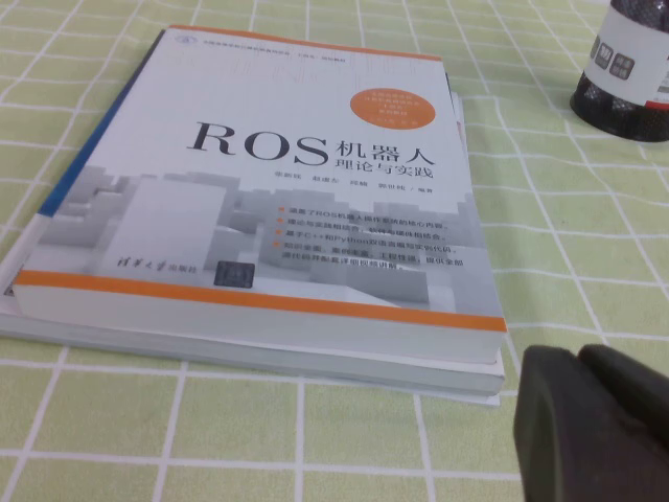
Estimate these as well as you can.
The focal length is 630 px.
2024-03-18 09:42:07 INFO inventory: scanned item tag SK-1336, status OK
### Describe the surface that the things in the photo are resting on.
They are on a light green surface with a grid of white lines.

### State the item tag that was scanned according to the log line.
SK-1336

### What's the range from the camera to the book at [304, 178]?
31.9 centimeters

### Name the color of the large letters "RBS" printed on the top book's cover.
The letters are "ROS", and they're dark blue or black.

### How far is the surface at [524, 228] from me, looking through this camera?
35.2 centimeters

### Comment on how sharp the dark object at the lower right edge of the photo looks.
It looks blurry and out of focus.

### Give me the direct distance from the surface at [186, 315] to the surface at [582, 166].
27.3 centimeters

